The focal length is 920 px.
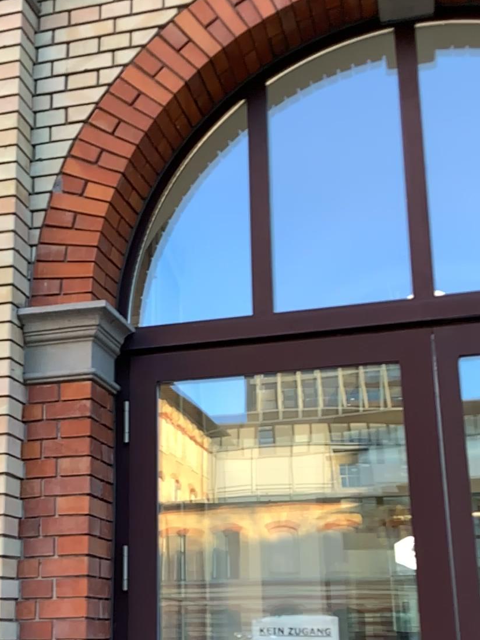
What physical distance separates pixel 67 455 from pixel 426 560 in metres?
1.27

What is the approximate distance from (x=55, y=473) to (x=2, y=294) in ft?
2.22

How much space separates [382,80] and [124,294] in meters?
1.59

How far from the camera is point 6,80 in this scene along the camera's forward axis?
3.61m

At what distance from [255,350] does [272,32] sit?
124cm

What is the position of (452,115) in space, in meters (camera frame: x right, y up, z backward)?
(0.98, 0.95, -4.49)

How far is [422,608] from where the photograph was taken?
3.05 metres

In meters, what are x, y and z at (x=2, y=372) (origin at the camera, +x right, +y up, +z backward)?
(-0.83, -0.18, -3.19)

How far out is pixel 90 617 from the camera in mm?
3089

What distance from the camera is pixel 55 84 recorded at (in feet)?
12.1

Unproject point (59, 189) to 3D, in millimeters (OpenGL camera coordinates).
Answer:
(-692, 498, -3540)

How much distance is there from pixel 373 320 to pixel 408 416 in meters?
0.37

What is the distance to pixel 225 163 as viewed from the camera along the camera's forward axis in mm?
3752

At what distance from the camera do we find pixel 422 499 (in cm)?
312

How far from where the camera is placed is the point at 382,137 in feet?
14.1

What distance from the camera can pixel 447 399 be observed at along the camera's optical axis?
10.5 feet

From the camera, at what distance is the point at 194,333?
3508 millimetres
